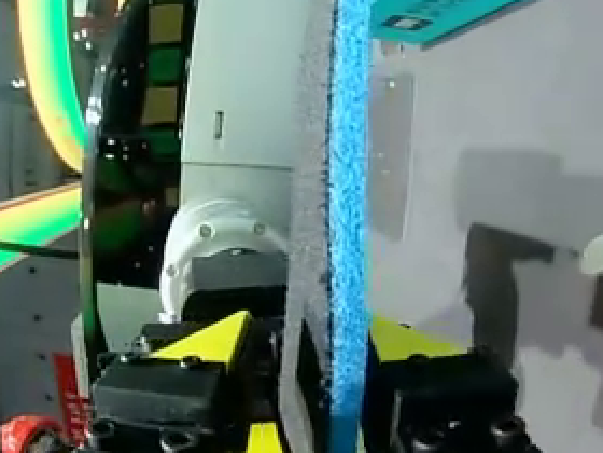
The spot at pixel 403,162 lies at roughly 2.4 ft from the camera.
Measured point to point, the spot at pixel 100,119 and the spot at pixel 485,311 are 7.9 ft apart.
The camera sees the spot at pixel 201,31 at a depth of 7.7 ft.
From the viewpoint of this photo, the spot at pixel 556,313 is 1.2 ft away.
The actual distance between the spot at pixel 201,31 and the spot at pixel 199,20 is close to 0.2 ft.
